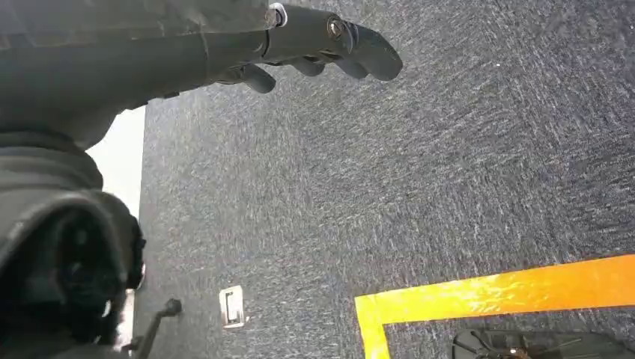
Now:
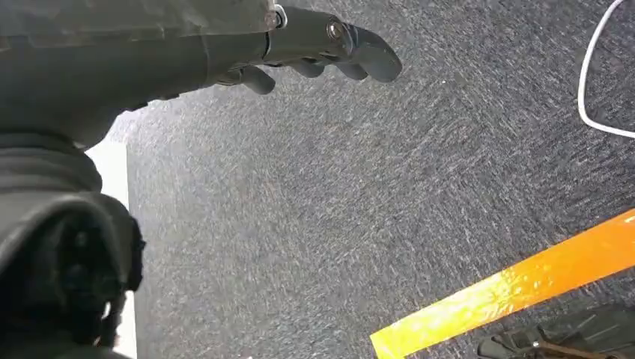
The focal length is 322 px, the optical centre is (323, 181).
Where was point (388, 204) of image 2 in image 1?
[403, 180]
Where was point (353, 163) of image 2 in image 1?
[378, 129]
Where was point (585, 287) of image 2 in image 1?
[579, 311]
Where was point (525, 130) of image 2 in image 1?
[571, 140]
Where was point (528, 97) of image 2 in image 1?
[587, 105]
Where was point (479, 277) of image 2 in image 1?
[476, 273]
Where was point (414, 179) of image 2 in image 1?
[437, 162]
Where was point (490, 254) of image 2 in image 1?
[493, 255]
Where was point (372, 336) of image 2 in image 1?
[357, 298]
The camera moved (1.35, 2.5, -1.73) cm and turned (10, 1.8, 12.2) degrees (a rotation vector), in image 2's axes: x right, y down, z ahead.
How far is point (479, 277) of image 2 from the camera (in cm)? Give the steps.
In image 1: (476, 273)
Lens distortion: small
With the camera's turn undone = (476, 273) rotated by (-10, -1.8, -12.2) degrees = (495, 299)
Shift in y = 299 − 277 = 22 px
Pixels from centre = 299 − 181 = 118 px
Depth = (focal length × move down − pixels from centre × move ahead) / shift = (322 × 2.5 − 118 × (-1.73)) / 22 = (805 − (-204.14)) / 22 = 1009.14 / 22 = 45.9 cm
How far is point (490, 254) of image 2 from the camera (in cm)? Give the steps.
In image 1: (493, 255)
Lens distortion: small
With the camera's turn undone = (493, 255) rotated by (-10, -1.8, -12.2) degrees = (506, 276)
Shift in y = 276 − 254 = 22 px
Pixels from centre = 276 − 181 = 95 px
Depth = (focal length × move down − pixels from centre × move ahead) / shift = (322 × 2.5 − 95 × (-1.73)) / 22 = (805 − (-164.35)) / 22 = 969.35 / 22 = 44.1 cm
